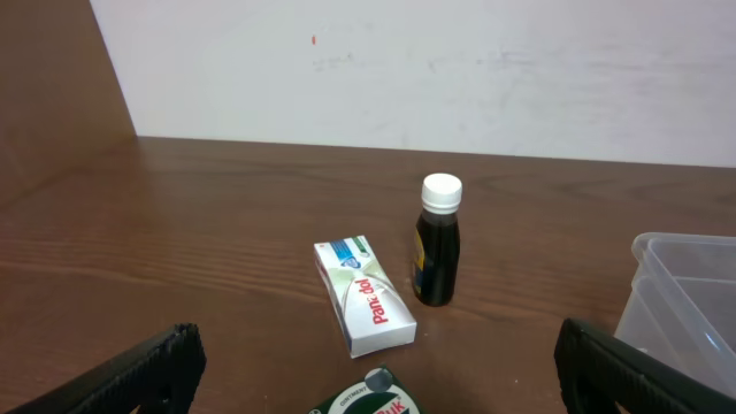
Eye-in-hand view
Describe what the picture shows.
Between two black gripper fingers, a brown wood-grain surface holds a white box, a dark capped bottle, a partly visible green and white item and a clear plastic container, with a pale wall behind.
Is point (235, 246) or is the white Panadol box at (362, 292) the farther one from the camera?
point (235, 246)
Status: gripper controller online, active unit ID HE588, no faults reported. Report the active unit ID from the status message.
The active unit ID is HE588.
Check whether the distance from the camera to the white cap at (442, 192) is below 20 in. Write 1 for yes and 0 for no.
1
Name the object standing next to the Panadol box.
A dark bottle with a white cap is standing next to the Panadol box.
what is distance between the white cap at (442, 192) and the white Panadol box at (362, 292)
3.9 in
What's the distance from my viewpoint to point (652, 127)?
20.7 in
